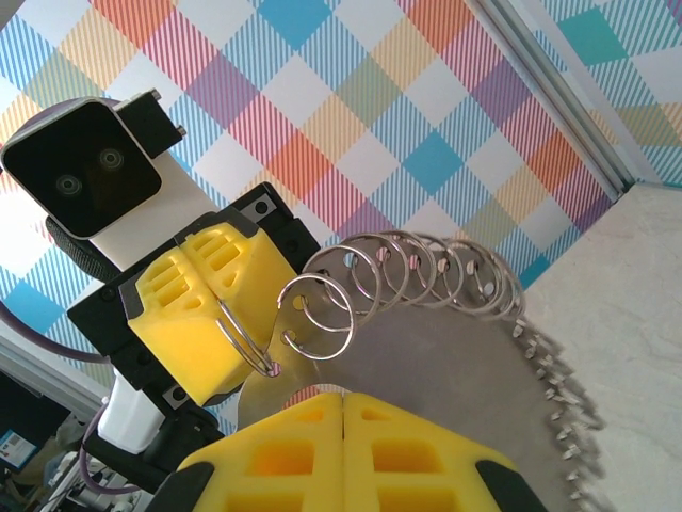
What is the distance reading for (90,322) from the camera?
16.5cm

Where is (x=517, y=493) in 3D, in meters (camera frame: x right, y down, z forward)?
(0.024, 0.032, 0.056)

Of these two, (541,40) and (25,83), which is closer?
(25,83)

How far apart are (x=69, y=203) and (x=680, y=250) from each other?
0.77 metres

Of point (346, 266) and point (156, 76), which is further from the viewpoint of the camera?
point (156, 76)

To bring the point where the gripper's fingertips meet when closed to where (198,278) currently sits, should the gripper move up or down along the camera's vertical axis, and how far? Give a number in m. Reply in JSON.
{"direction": "up", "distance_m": 0.029}

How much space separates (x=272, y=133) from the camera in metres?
0.72

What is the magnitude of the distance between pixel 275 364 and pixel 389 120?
693 mm

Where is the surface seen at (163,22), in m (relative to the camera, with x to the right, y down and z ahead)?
(-0.270, -0.368, 0.651)

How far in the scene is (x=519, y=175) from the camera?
2.646ft

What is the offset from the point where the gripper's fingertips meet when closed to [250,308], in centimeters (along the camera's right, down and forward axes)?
(-2.4, -2.1, 1.9)

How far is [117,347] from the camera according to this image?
0.553 ft

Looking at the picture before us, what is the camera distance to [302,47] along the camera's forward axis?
689 millimetres

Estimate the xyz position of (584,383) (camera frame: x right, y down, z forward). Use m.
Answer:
(0.352, 0.178, 0.587)

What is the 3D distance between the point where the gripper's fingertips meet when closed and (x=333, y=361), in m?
0.02

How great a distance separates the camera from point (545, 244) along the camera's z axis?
0.86 meters

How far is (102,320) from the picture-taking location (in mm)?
167

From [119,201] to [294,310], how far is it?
98 millimetres

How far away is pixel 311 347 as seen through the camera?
4.37 inches

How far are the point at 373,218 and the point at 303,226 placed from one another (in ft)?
1.97

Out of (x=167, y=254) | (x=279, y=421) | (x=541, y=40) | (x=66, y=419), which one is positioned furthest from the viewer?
(x=66, y=419)

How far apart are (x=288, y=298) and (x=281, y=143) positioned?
0.65m

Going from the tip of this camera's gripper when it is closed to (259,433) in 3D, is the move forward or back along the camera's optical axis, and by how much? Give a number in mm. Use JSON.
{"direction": "back", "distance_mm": 20}

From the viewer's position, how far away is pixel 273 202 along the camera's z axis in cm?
19.8

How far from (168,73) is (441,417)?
71.7cm

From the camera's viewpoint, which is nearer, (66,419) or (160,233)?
(160,233)

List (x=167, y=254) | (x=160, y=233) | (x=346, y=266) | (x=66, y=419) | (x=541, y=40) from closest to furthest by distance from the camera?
(x=346, y=266) → (x=167, y=254) → (x=160, y=233) → (x=541, y=40) → (x=66, y=419)
